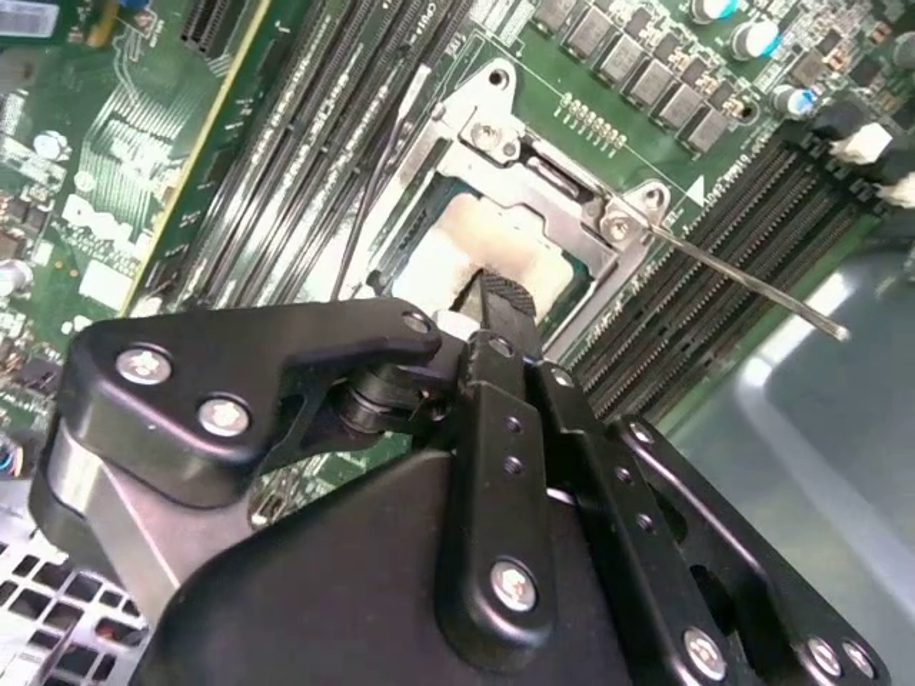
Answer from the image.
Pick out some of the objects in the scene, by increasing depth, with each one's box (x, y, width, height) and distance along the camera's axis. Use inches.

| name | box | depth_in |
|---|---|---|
| silver cylindrical capacitor | [731, 20, 50, 40] | 5.6 |
| white plastic connector | [832, 123, 60, 41] | 5.7 |
| black memory slot | [230, 0, 172, 307] | 5.7 |
| silver cylindrical capacitor | [772, 84, 44, 36] | 5.9 |
| white plastic connector | [878, 173, 37, 36] | 5.9 |
| green expansion card | [0, 0, 915, 447] | 6.3 |
| perforated metal grille | [0, 482, 147, 204] | 8.8 |

